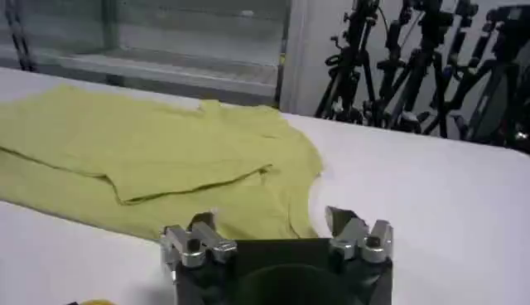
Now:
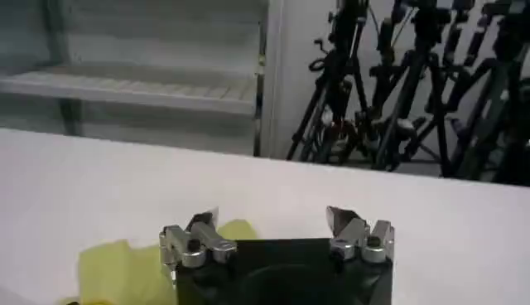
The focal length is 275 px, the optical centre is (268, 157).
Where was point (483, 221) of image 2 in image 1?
[431, 156]
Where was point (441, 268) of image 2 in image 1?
[389, 171]
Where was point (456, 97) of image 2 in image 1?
[461, 94]
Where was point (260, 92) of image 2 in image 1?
[280, 79]
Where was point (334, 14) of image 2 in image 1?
[348, 15]
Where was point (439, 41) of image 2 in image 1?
[441, 42]
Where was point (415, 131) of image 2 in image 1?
[419, 124]
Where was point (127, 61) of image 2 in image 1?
[167, 50]
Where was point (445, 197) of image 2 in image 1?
[410, 143]
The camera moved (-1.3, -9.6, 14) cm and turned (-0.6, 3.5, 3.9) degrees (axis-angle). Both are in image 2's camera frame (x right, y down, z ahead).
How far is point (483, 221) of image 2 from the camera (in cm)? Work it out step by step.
Same point in image 1: (431, 156)
Lens distortion: small
With the camera's turn undone = (431, 156) rotated by (0.6, -3.5, -3.9) degrees = (409, 143)
Parallax in y = 143 − 221 = -78 px
Pixels from centre = 143 − 157 = -14 px
Depth = (focal length × move down − pixels from centre × move ahead) ÷ parallax = (275 × (-9.6) − (-14) × 14) ÷ (-78) = (-2640 − (-196)) ÷ (-78) = -2444 ÷ (-78) = 31.3 cm
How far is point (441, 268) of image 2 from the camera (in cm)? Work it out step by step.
Same point in image 1: (389, 171)
Lens distortion: small
With the camera's turn undone = (389, 171) rotated by (0.6, -3.5, -3.9) degrees = (370, 160)
Parallax in y = 160 − 268 = -108 px
Pixels from centre = 160 − 157 = 3 px
Depth = (focal length × move down − pixels from centre × move ahead) ÷ parallax = (275 × (-9.6) − 3 × 14) ÷ (-108) = (-2640 − 42) ÷ (-108) = -2682 ÷ (-108) = 24.8 cm
